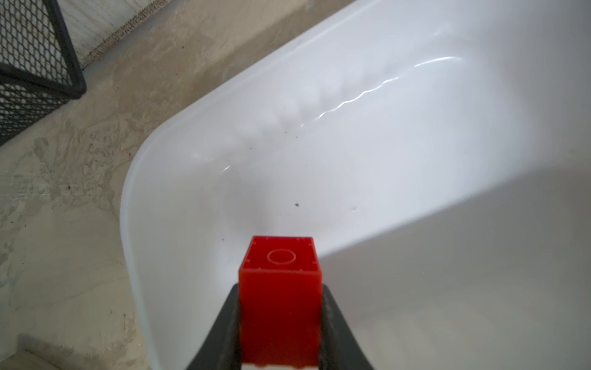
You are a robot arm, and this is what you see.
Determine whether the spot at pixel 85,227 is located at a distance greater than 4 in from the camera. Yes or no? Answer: Yes.
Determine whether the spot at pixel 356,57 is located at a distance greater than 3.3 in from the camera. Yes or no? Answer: Yes.
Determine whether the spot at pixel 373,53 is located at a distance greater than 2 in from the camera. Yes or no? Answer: Yes.
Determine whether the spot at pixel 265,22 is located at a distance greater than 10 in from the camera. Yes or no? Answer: No.
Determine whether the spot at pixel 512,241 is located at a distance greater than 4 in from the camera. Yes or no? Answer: Yes.
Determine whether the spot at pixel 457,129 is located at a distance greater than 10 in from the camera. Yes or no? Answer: No.
